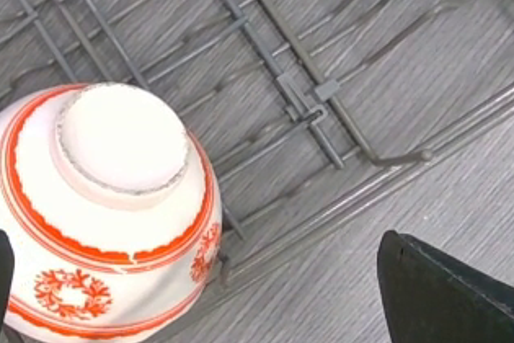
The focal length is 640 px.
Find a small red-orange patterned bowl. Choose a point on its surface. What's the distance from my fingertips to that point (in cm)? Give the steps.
Where the fingertips would meet: at (192, 245), depth ≈ 14.9 cm
Small red-orange patterned bowl: at (92, 172), depth ≈ 21.5 cm
Forward = object depth - fingertip depth = 21.5 - 14.9 = 6.6 cm
Right of the fingertips ≈ -3.5 cm
Down from the fingertips ≈ -1.6 cm
Total distance = sqrt(forward^2 + right^2 + down^2) = sqrt(6.6^2 + (-3.5)^2 + (-1.6)^2) = 7.6 cm
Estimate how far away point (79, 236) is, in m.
0.216
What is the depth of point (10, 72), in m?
0.318
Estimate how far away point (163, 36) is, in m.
0.315
